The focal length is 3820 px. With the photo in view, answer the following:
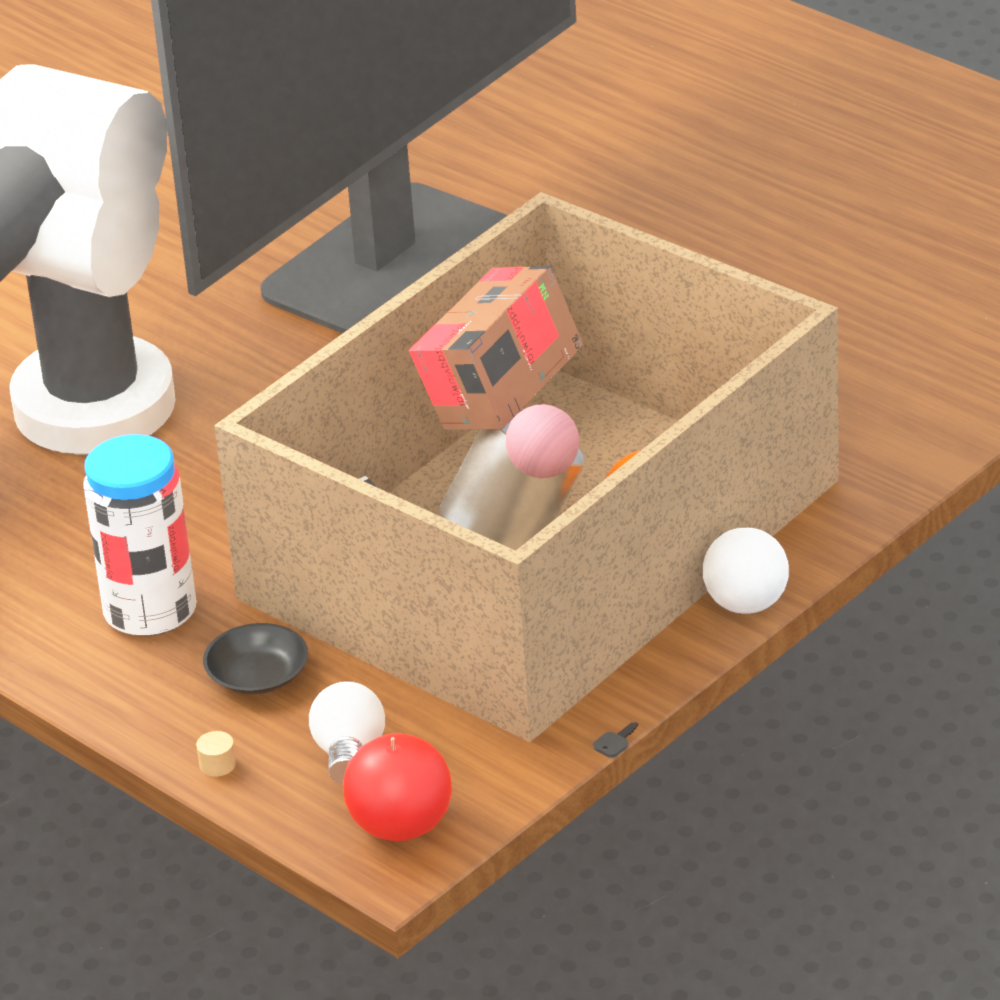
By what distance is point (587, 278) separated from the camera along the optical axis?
10.387 ft

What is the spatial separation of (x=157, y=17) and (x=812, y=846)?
117.7 centimetres

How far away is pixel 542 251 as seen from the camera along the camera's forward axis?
3.179 metres

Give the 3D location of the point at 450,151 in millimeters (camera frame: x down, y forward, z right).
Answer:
(-324, 3547, -46)

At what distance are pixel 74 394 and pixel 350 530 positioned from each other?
1.343ft

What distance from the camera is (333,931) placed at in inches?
144.84

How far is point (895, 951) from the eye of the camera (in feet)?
11.854

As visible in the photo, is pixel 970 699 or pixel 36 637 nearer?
pixel 36 637

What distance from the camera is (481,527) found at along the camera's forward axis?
2993 millimetres

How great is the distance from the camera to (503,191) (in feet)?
11.440

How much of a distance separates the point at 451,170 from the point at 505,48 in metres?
0.162

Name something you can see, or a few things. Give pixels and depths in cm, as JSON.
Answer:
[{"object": "ball", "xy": [542, 441], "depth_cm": 291.5}, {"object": "jar", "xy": [139, 535], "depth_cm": 293.2}]

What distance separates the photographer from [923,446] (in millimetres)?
3140

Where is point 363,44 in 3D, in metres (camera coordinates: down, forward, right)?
(-0.385, 3.227, -0.115)

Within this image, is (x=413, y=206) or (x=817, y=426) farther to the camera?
(x=413, y=206)

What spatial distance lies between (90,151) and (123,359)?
216 mm

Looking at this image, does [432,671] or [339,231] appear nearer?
[432,671]

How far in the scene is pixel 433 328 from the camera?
299.2cm
